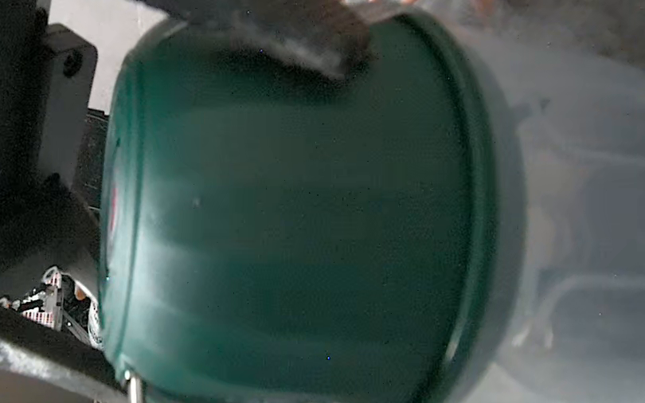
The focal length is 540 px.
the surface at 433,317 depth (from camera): 93 mm
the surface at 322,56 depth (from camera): 85 mm
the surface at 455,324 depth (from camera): 95 mm
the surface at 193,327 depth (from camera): 83 mm
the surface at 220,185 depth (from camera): 81 mm
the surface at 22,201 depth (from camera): 151 mm
